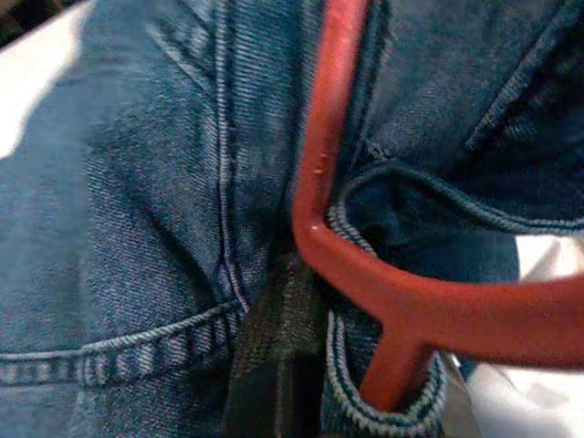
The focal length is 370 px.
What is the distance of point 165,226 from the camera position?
0.270 ft

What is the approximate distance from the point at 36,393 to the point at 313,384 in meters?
0.08

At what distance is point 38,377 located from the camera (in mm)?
94

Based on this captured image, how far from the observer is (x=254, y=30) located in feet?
0.23

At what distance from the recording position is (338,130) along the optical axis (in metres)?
0.07

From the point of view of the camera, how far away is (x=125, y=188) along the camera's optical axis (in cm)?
8.2

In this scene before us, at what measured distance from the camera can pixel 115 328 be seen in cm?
8.2

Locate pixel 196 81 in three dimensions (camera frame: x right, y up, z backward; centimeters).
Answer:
(-2.0, 2.8, -7.6)

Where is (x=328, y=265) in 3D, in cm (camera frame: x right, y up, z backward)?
(0.6, -0.8, -6.3)

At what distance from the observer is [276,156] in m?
0.08

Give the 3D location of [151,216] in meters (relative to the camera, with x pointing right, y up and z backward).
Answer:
(-0.032, 0.000, -0.082)

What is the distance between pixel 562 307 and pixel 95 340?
0.303ft

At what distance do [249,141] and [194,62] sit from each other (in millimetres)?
19

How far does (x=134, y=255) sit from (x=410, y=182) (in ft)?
0.20

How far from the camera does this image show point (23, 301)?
0.10 meters

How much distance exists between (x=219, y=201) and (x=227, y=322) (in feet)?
0.09

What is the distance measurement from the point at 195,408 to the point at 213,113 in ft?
0.21

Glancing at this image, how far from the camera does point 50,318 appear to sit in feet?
0.30
